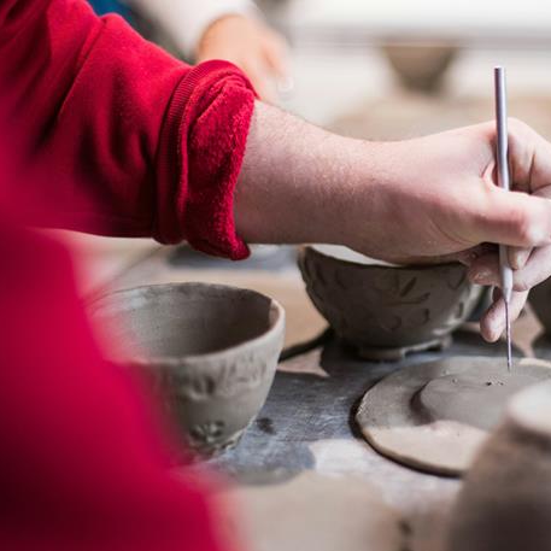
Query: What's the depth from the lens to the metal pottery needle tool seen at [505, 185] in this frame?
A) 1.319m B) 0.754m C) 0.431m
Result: B
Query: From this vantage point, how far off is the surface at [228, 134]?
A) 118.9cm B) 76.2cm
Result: B
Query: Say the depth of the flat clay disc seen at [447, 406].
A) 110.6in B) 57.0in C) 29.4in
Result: C
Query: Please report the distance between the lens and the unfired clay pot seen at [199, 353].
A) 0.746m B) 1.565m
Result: A
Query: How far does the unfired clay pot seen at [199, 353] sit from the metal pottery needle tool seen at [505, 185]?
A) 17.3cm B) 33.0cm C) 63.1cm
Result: A
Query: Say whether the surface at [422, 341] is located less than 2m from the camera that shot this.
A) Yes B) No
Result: A
